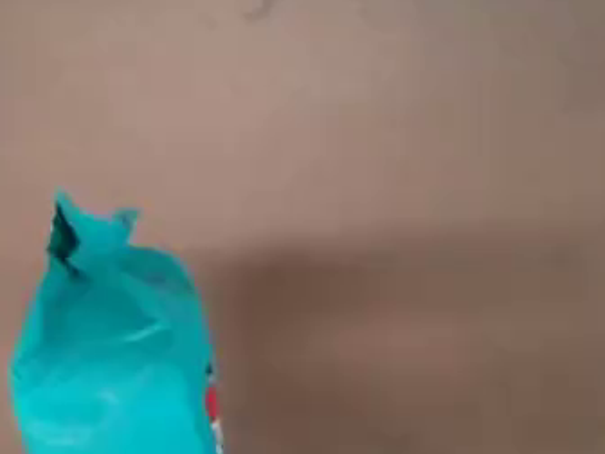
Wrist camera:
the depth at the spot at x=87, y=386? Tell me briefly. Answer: 96 millimeters, roughly.
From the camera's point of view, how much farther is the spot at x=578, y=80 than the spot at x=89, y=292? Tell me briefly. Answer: The spot at x=578, y=80 is farther by 173 millimeters.
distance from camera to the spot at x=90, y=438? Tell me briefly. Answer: It's about 98 millimeters away.
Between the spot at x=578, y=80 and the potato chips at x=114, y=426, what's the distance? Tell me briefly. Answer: Straight line: 231 millimeters.
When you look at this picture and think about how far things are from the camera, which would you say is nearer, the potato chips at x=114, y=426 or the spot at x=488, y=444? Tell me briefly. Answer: That's the potato chips at x=114, y=426.
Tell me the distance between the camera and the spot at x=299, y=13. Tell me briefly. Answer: That's 267 millimeters.
